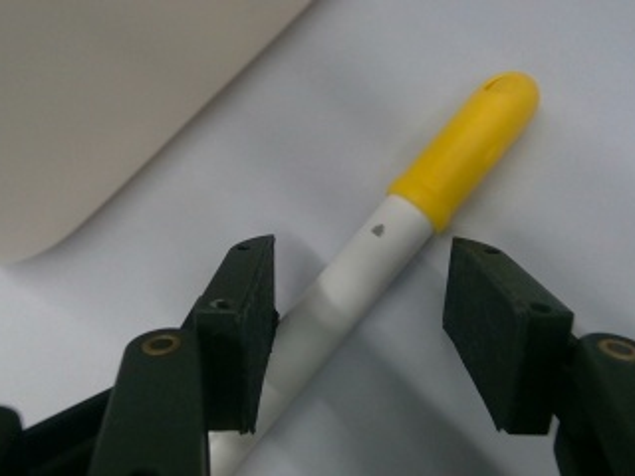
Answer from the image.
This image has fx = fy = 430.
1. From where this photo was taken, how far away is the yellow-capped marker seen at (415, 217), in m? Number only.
0.106
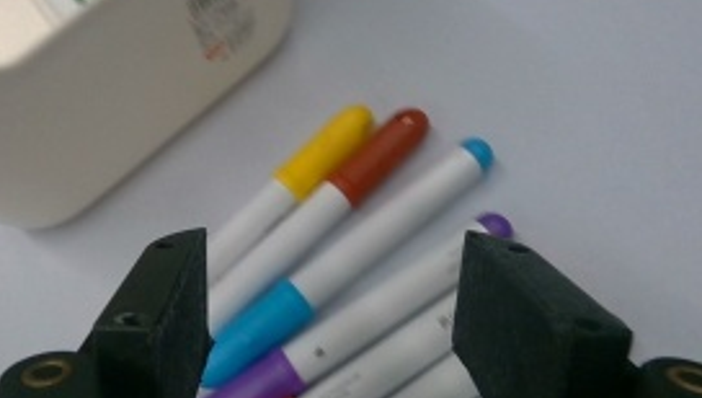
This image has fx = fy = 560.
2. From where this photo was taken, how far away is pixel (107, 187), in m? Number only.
0.226
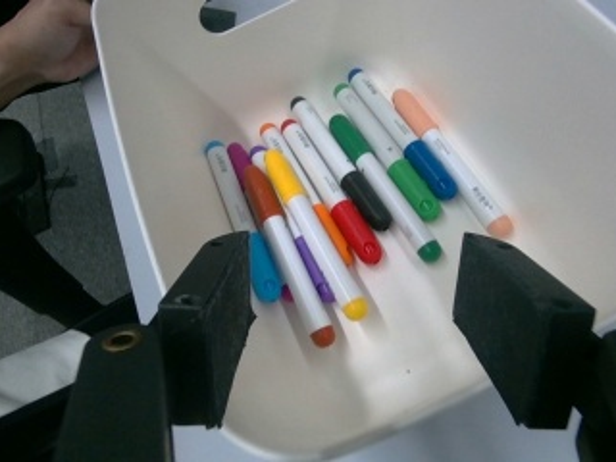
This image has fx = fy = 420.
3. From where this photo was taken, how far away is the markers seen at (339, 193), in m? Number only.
0.283
